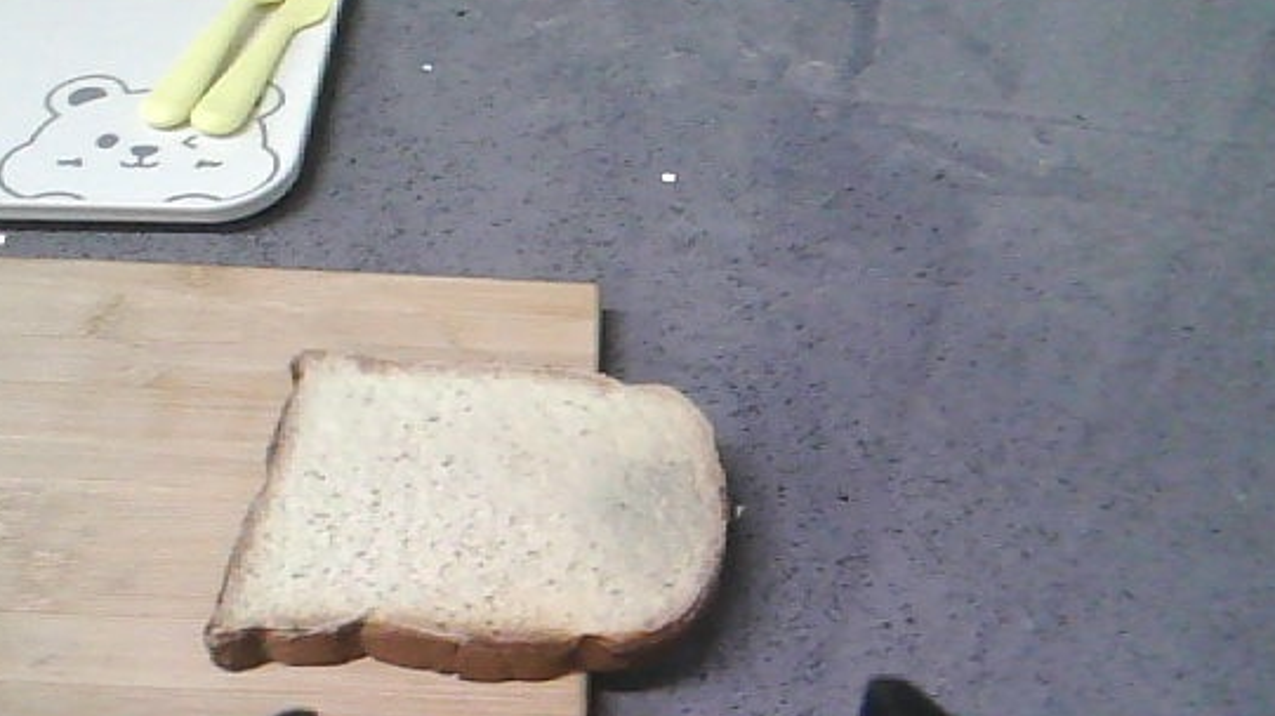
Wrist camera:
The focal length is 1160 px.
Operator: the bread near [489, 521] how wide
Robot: The estimated width of the bread near [489, 521] is 13.6 centimeters.
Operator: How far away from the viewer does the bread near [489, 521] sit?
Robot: The range from the camera to the bread near [489, 521] is 33.3 centimeters.
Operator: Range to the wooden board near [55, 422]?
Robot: From the viewpoint of this photo, the wooden board near [55, 422] is 37.6 centimeters away.
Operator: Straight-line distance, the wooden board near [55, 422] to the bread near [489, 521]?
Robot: Between the wooden board near [55, 422] and the bread near [489, 521], the distance is 15.2 centimeters.
